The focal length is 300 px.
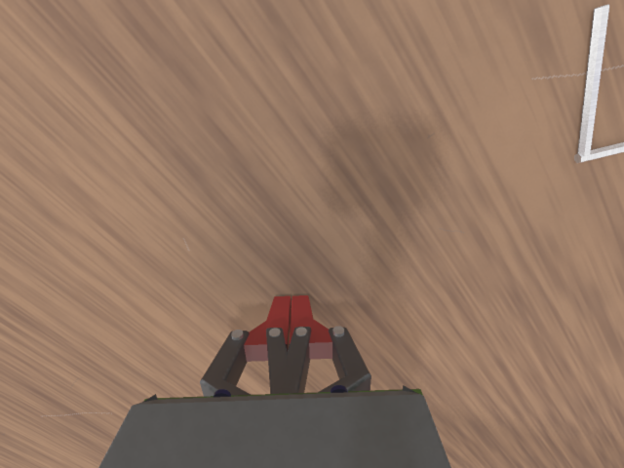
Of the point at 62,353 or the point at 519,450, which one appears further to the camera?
the point at 519,450

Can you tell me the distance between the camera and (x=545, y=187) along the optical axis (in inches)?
4.92

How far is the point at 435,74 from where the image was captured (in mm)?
107

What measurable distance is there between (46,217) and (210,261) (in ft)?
0.236

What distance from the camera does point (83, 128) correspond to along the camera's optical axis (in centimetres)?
11.6

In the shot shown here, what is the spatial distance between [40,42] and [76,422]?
21.8cm

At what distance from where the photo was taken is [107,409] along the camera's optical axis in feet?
0.625

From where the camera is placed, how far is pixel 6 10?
0.329 ft

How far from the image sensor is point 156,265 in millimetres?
143

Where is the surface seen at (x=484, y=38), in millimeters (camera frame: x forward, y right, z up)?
(102, 58, 66)

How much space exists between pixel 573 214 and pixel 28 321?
268 millimetres

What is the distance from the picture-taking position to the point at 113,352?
0.553ft

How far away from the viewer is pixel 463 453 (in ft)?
0.682

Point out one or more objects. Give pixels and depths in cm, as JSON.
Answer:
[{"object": "hex key", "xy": [593, 91], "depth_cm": 10.6}]

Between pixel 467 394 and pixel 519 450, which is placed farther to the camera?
pixel 519 450

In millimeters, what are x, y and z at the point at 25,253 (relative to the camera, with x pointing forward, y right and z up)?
(141, -133, -9)

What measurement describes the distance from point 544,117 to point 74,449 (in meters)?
0.331
